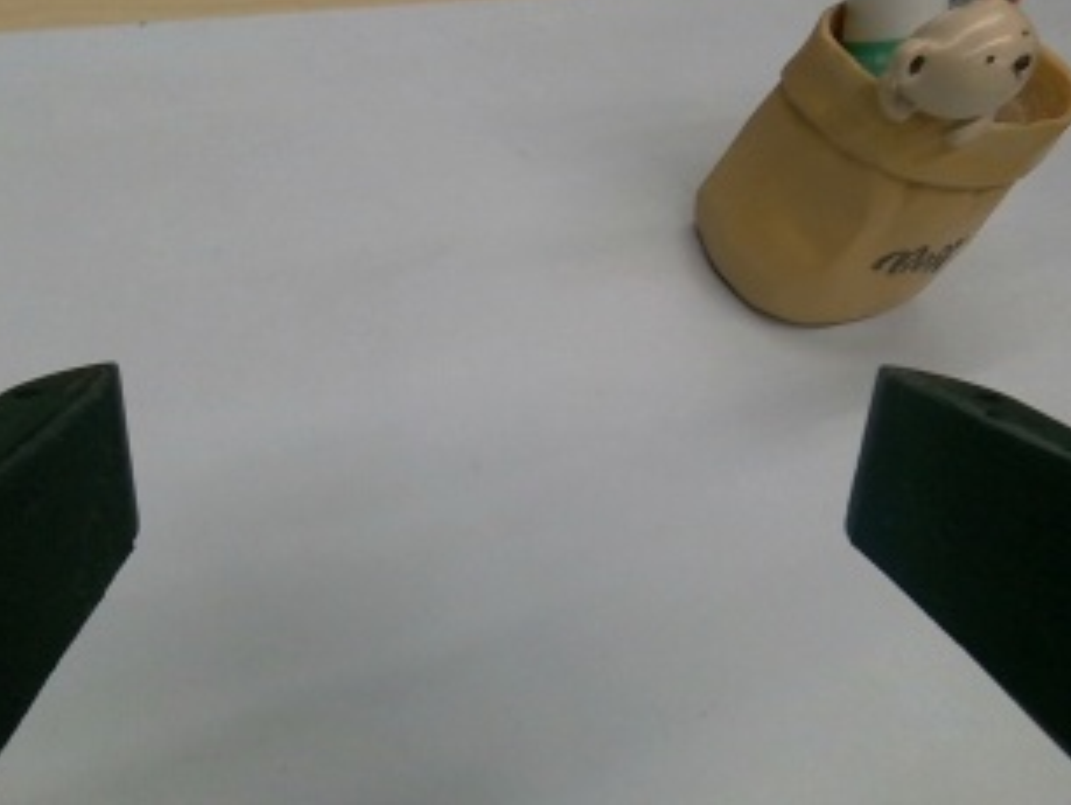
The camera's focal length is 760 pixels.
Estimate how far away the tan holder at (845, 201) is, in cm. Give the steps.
True size: about 7.4 cm
Edge pixels: (783, 81), (972, 236)
Size in the image = sqrt((972 - 783)^2 + (236 - 81)^2) = 244 px
Distance = focal length * true size / size in the image = 760 * 7.4 / 244 = 23.0 cm
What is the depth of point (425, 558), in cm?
18.5
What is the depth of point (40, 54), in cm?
28.3
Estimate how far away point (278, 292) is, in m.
0.23
